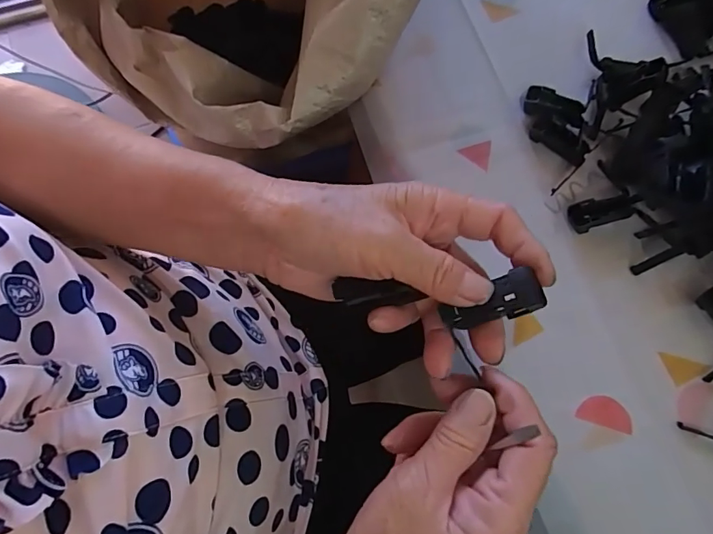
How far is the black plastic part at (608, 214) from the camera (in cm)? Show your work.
Endpoints: (568, 222), (640, 197)
Physical span: about 5.6 cm
Span in pixels = sqrt((640 - 568)^2 + (222 - 197)^2) = 76 px
Focal length: about 470 px
Depth = focal length * physical span / span in pixels = 470 * 5.6 / 76 = 34.6 cm
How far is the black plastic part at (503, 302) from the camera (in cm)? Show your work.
Endpoints: (447, 327), (539, 282)
Physical span: about 5.0 cm
Span in pixels = sqrt((539 - 447)^2 + (327 - 282)^2) = 102 px
Depth = focal length * physical span / span in pixels = 470 * 5.0 / 102 = 23.0 cm
